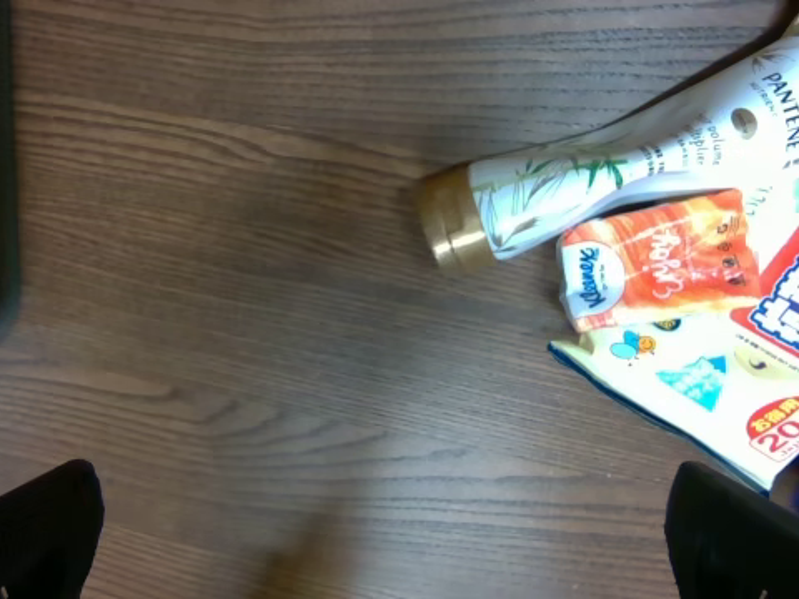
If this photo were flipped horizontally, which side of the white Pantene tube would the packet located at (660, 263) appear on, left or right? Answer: right
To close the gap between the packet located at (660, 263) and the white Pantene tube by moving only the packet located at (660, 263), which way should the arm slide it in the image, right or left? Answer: right
